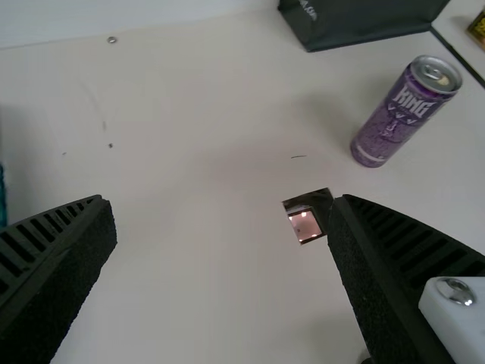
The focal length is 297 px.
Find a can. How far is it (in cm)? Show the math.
Position in the image: (406, 113)
Opposite edges: (354, 157), (448, 63)
Size in pixels = sqrt((448 - 354)^2 + (157 - 63)^2) = 133 px
True size: about 15.6 cm
Depth = focal length * true size / size in pixels = 297 * 15.6 / 133 = 34.8 cm
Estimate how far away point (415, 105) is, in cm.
31.0
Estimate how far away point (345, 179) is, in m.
0.410
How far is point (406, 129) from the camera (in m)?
0.340
